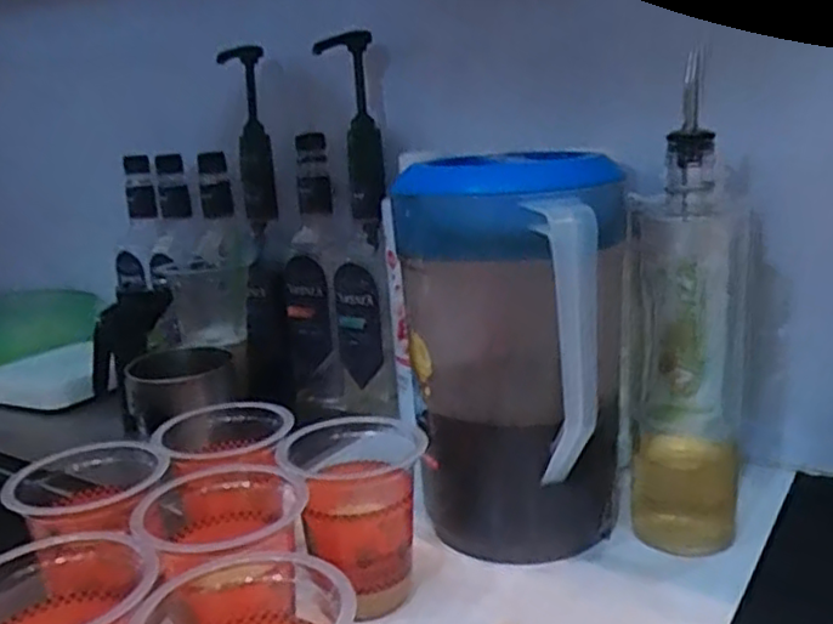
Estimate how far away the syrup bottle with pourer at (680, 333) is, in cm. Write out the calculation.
Edges: (690, 54), (696, 555)
Actual size: about 33.9 cm
Apparent size = sqrt((696 - 690)^2 + (555 - 54)^2) = 501 px
Focal length: about 780 px
Depth = focal length * actual size / apparent size = 780 * 33.9 / 501 = 52.8 cm
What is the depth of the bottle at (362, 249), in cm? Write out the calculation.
Edges: (349, 32), (362, 414)
Actual size: about 36.9 cm
Apparent size = sqrt((362 - 349)^2 + (414 - 32)^2) = 382 px
Depth = focal length * actual size / apparent size = 780 * 36.9 / 382 = 75.3 cm
